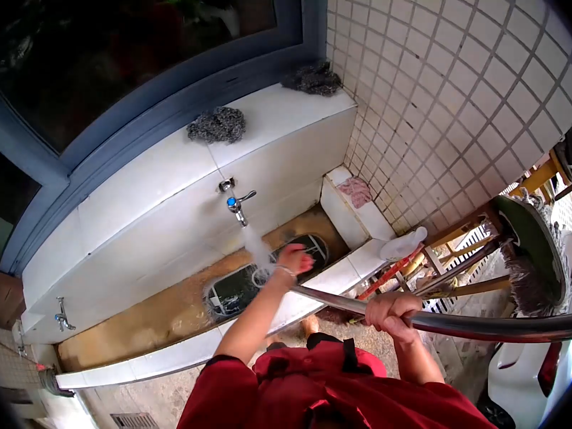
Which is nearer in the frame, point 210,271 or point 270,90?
point 270,90

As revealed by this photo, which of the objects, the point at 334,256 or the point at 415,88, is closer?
the point at 415,88

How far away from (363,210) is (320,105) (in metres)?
0.367

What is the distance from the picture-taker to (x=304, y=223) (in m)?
0.963

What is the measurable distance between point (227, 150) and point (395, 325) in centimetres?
45.7

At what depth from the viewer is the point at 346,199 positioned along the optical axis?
28.09 inches

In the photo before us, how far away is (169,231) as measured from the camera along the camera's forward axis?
0.560 meters

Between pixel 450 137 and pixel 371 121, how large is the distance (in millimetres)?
238

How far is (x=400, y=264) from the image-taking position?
2.396 feet

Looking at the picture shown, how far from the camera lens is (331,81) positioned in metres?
0.470

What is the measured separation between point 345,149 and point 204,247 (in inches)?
23.72

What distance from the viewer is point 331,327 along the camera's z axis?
123.4 centimetres

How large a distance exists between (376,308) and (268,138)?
0.400 meters

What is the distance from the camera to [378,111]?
45.4cm

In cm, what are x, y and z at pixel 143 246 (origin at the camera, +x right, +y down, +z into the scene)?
(-40.9, 9.4, 53.5)

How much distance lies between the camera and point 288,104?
1.583 ft

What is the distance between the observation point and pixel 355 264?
631 millimetres

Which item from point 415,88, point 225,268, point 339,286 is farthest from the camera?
point 225,268

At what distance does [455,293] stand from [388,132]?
0.609m

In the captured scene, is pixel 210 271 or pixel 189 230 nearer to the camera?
pixel 189 230

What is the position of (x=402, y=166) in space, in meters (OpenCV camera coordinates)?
(0.288, -0.118, 0.481)

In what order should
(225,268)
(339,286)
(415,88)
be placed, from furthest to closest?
(225,268) > (339,286) > (415,88)

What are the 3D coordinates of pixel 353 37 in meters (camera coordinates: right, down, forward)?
(0.153, -0.394, 0.355)
